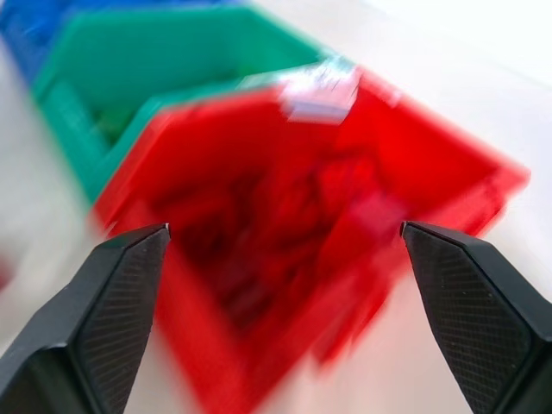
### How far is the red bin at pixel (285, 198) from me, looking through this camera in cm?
approx. 17.5 cm

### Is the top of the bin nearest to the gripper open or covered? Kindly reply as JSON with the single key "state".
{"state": "open"}

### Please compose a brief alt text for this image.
A blurred view between two dark gripper fingers of colourful plastic bins on a pale surface.

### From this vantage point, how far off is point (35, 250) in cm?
approx. 18.0 cm

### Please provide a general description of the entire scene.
The blurry photograph shows a row of open plastic bins in red, green and blue on a pale surface. The nearest bin holds a jumble of indistinct reddish items, and a small whitish object is visible at its rim. Two dark gripper fingers enter the view from the lower left and lower right.

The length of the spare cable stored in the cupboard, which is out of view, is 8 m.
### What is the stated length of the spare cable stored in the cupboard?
8 m

